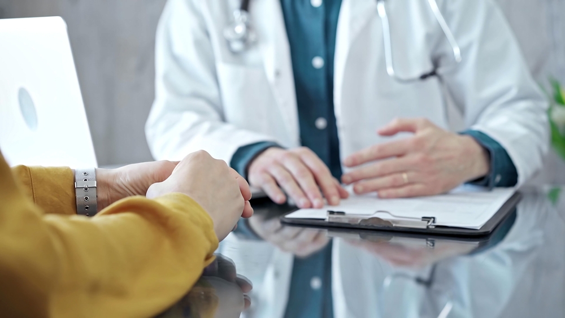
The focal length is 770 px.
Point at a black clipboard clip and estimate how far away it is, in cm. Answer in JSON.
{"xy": [381, 220], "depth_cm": 79.5}
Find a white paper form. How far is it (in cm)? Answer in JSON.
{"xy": [436, 207], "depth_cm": 88.3}
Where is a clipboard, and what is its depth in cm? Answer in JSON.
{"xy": [407, 222], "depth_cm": 78.8}
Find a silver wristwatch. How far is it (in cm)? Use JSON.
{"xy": [86, 192], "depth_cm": 73.6}
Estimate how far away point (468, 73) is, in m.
1.273
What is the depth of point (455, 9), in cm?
129.5
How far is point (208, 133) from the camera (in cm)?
115.4
